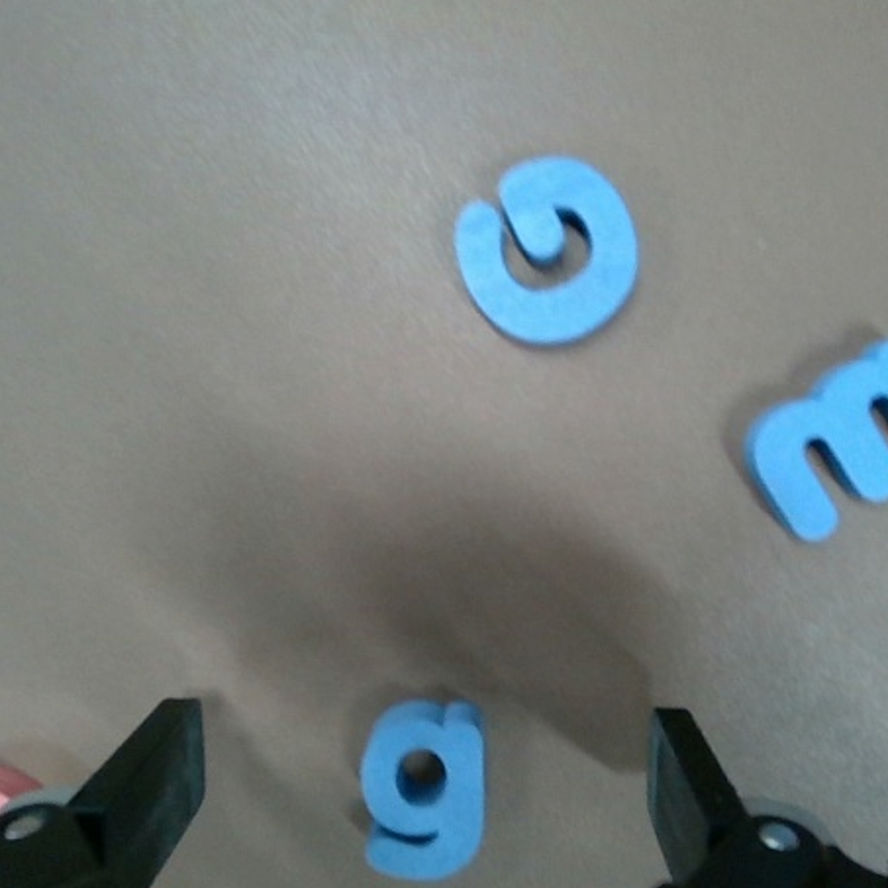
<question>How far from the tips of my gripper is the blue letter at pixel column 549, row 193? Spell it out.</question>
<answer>Five inches</answer>
